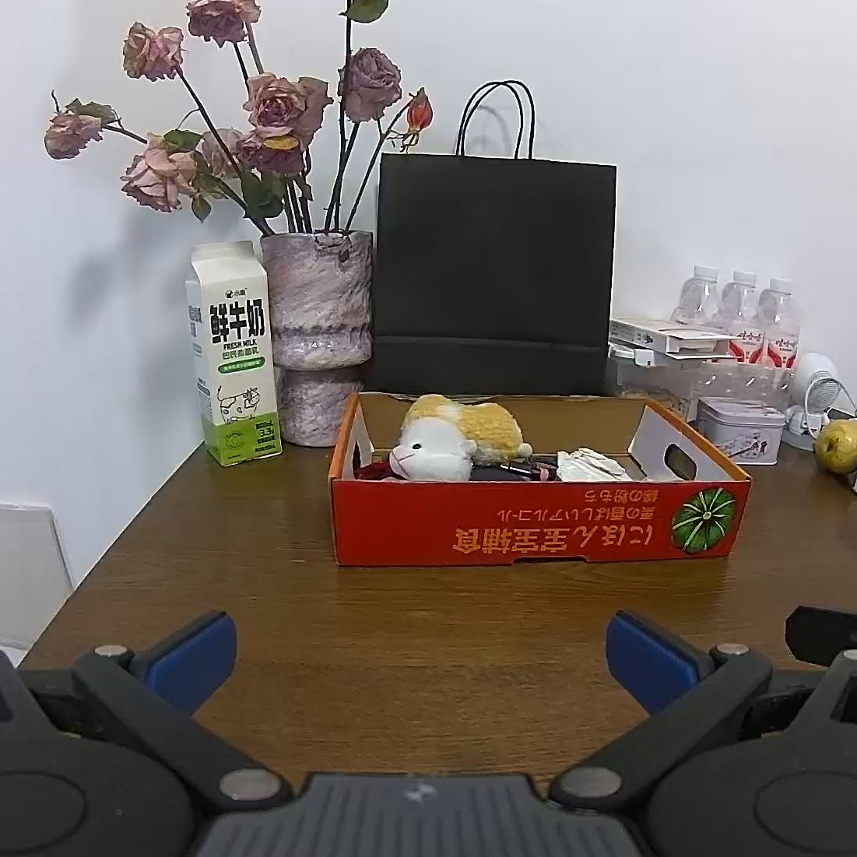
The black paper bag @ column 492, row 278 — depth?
About 58.3 cm
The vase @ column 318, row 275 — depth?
About 56.5 cm
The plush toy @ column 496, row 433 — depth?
About 48.5 cm
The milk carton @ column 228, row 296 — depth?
About 53.8 cm
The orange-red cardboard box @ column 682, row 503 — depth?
About 41.1 cm
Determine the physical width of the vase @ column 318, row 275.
About 10.4 cm
